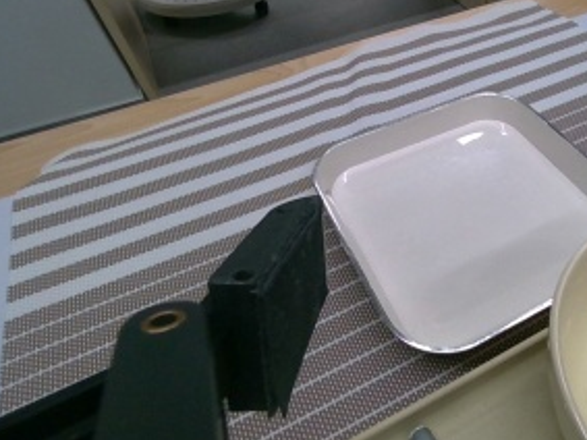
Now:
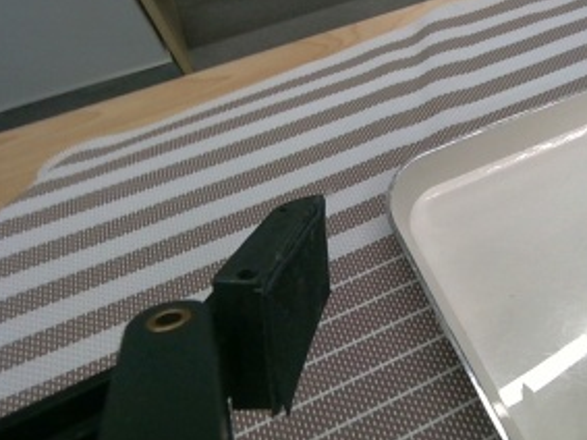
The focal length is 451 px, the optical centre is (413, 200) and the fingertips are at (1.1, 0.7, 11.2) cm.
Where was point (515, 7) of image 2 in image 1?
[427, 43]
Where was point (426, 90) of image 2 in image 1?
[351, 103]
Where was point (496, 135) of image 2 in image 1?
[397, 131]
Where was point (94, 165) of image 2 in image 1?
[90, 160]
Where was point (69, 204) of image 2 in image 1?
[72, 186]
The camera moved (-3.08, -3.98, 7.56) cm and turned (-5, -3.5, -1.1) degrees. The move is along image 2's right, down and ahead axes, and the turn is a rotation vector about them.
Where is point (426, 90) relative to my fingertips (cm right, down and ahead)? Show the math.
Same point in image 1: (351, 103)
Lens distortion: small
With the camera's turn undone = (351, 103) rotated by (5, 3.5, 1.1) degrees = (380, 61)
Parallax in x = 380 − 426 = -46 px
Pixels from centre = 380 − 413 = -33 px
Depth = (focal length × move right − pixels from centre × move ahead) ÷ parallax = (451 × (-3.08) − (-33) × 7.56) ÷ (-46) = (-1389.08 − (-249.48)) ÷ (-46) = -1139.6 ÷ (-46) = 24.8 cm
Right of the camera = (x − centre x) × depth ÷ focal length = (426 − 413) × 24.8 ÷ 451 = 0.7 cm
Down from the camera = (y − centre y) × depth ÷ focal length = (90 − 200) × 24.8 ÷ 451 = -6.0 cm
Offset = (right, down, depth) − fingertips = (0.7, -6.0, 24.8) − (1.1, 0.7, 11.2) = (-0.4, -6.7, 13.6) cm
Would closing now pinch that exact spot? no
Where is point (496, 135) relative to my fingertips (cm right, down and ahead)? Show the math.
Same point in image 1: (397, 131)
Lens distortion: small
With the camera's turn undone = (397, 131) rotated by (5, 3.5, 1.1) degrees = (426, 90)
Parallax in x = 426 − 496 = -70 px
Pixels from centre = 426 − 413 = 13 px
Depth = (focal length × move right − pixels from centre × move ahead) ÷ parallax = (451 × (-3.08) − 13 × 7.56) ÷ (-70) = (-1389.08 − 98.28) ÷ (-70) = -1487.36 ÷ (-70) = 21.2 cm
Right of the camera = (x − centre x) × depth ÷ focal length = (496 − 413) × 21.2 ÷ 451 = 3.9 cm
Down from the camera = (y − centre y) × depth ÷ focal length = (135 − 200) × 21.2 ÷ 451 = -3.1 cm
Offset = (right, down, depth) − fingertips = (3.9, -3.1, 21.2) − (1.1, 0.7, 11.2) = (2.8, -3.8, 10.0) cm
Would closing now pinch that exact spot? no
